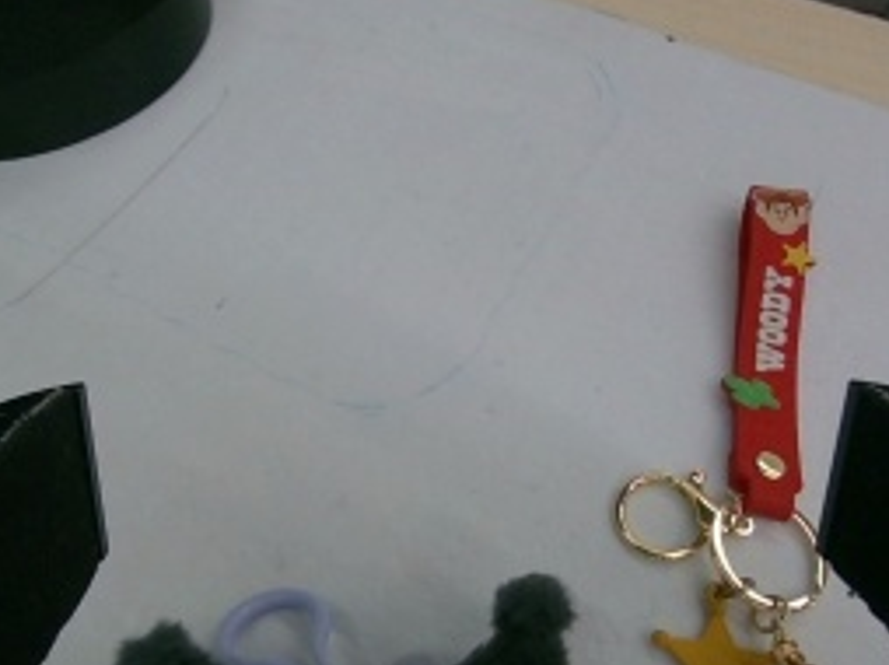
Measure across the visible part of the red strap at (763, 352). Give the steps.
Physical size: about 1.7 cm
Endpoints: (735, 351), (797, 355)
Size in the image = sqrt((797 - 735)^2 + (355 - 351)^2) = 62 px
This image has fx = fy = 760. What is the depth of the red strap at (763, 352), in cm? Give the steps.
Distance from the camera = focal length * physical size / size in the image = 760 * 1.7 / 62 = 20.8 cm
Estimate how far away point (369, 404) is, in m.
0.214
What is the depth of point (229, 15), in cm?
31.0
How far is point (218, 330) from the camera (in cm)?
22.8
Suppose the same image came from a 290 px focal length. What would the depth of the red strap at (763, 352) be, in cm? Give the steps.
Distance from the camera = focal length * physical size / size in the image = 290 * 1.7 / 62 = 8.0 cm
